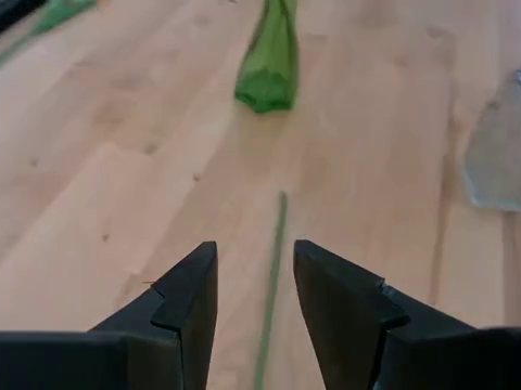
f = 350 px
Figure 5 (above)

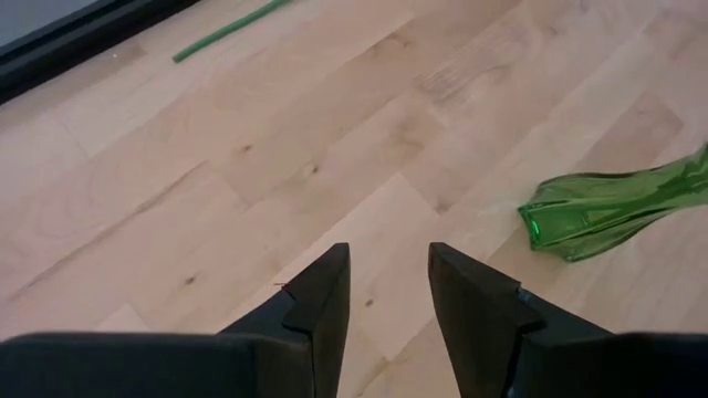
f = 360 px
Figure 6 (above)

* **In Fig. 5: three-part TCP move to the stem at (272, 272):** 3 centimetres right, 8 centimetres down and 12 centimetres forward
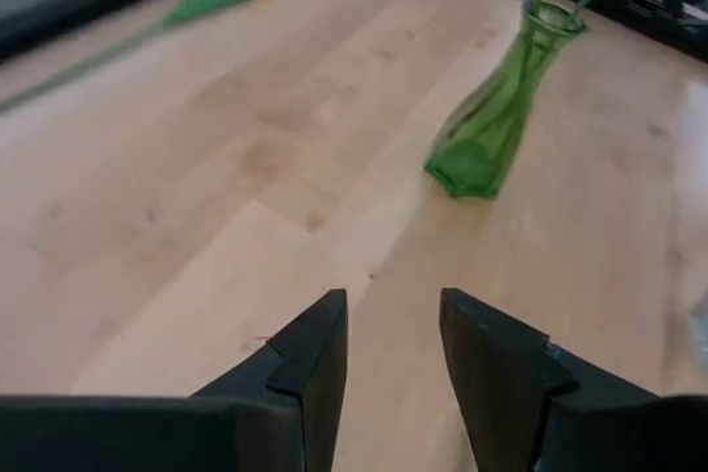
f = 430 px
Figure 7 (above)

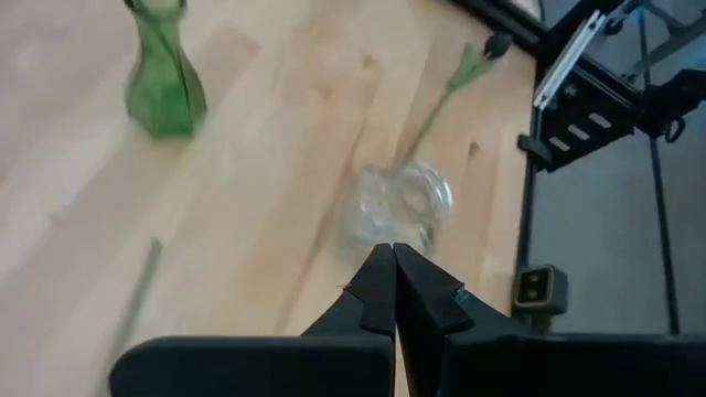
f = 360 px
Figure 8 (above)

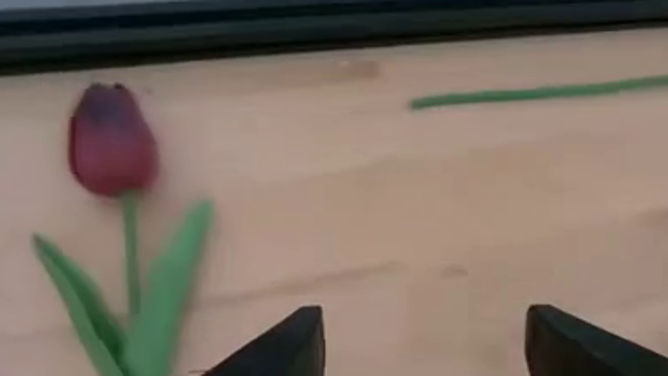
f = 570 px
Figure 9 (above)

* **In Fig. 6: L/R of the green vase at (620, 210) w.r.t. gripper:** right
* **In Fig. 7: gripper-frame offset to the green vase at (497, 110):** 8 centimetres right, 4 centimetres up and 19 centimetres forward
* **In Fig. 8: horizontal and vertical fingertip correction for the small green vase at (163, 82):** 16 centimetres left and 5 centimetres up
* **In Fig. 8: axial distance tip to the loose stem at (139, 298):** 13 centimetres
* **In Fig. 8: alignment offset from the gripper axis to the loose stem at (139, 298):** 18 centimetres left and 11 centimetres down
